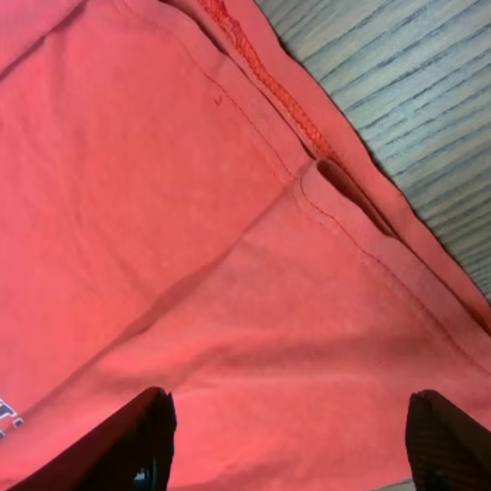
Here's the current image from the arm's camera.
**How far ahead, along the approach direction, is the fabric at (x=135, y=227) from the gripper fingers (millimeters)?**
159

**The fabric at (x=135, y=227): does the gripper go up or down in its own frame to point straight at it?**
down

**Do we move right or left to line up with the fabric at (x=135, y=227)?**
left

